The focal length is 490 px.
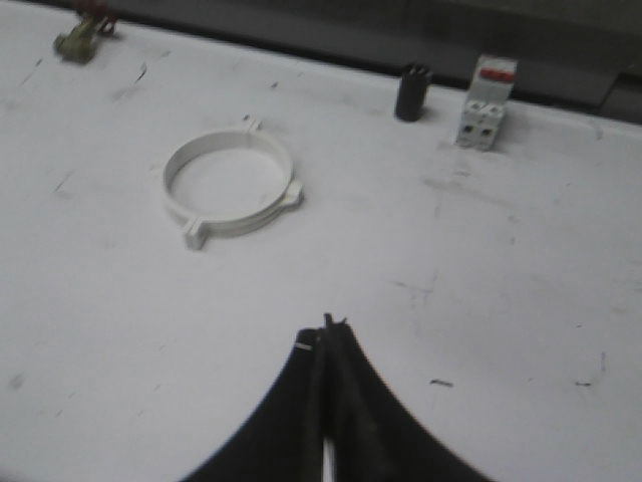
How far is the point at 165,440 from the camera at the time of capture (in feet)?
1.037

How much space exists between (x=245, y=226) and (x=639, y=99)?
42.9 centimetres

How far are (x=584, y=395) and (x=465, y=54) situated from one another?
360 mm

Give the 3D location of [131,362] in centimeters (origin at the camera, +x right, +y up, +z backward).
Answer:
(-13.1, -9.4, -35.1)

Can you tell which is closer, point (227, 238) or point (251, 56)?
point (227, 238)

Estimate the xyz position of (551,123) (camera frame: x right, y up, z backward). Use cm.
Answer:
(24.9, 11.3, -53.0)

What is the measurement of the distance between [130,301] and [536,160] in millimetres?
398

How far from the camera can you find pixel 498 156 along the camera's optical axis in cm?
49.8

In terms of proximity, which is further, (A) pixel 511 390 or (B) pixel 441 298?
(B) pixel 441 298

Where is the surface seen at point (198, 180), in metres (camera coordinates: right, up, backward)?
(-0.114, 0.047, -0.471)

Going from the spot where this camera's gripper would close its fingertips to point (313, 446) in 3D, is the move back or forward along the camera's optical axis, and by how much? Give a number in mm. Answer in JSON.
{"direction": "back", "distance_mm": 47}

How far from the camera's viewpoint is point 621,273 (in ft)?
1.336

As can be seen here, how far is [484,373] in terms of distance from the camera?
1.146ft

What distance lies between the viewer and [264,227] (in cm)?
43.5

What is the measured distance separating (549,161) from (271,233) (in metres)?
0.286

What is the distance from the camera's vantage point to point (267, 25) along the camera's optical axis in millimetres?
591

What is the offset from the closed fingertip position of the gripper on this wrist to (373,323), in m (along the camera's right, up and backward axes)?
(0.039, -0.039, -0.257)

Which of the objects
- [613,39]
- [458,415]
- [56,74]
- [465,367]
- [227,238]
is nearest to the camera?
[458,415]

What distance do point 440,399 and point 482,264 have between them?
0.412ft

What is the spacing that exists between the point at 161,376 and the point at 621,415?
312 millimetres

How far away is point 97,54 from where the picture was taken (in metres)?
0.603

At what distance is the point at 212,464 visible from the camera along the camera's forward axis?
65mm

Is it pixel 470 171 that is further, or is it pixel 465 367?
pixel 470 171

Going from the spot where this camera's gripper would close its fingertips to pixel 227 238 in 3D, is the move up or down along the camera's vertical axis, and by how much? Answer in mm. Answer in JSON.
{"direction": "up", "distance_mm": 24}

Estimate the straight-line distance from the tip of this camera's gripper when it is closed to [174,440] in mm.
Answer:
243

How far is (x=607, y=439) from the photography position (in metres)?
0.321

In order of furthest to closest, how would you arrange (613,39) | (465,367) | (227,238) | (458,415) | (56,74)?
1. (56,74)
2. (613,39)
3. (227,238)
4. (465,367)
5. (458,415)
